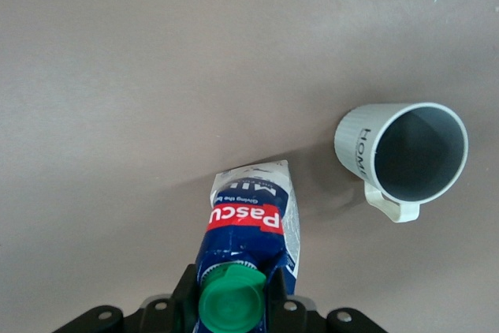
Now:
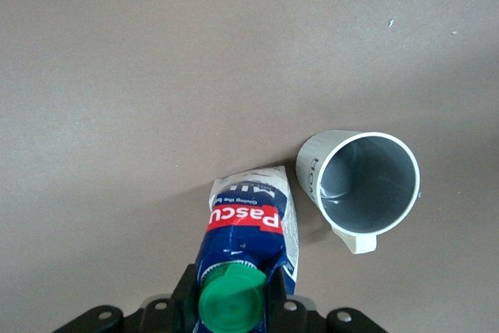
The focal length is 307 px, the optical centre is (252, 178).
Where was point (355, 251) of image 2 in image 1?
[398, 219]
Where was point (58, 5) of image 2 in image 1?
out of view
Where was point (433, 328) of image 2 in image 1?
[453, 298]
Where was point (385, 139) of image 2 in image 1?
[437, 109]
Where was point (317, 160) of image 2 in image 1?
[368, 130]
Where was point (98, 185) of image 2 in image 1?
[139, 154]
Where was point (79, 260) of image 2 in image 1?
[117, 228]
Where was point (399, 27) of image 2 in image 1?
[443, 2]
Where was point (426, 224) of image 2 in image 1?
[453, 198]
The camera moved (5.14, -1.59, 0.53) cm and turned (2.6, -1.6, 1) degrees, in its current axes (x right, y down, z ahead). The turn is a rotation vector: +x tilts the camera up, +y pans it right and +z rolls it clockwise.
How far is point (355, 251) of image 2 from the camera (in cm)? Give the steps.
Match in image 1: (398, 219)
Lens distortion: small
With the camera's turn undone = (398, 219) rotated by (-2.6, 1.6, -1) degrees = (411, 231)
Parallax in x = 411 - 355 = 56 px
Pixels from centre = 411 - 252 = 159 px
Depth = (focal length · move right - pixels from centre · move ahead) / parallax = (307 · 5.14 - 159 · 0.53) / 56 = (1577.98 - 84.27) / 56 = 1493.71 / 56 = 26.7 cm
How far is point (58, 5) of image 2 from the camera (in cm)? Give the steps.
Match in image 1: out of view, so can't triangulate
Estimated depth ≈ 27.9 cm
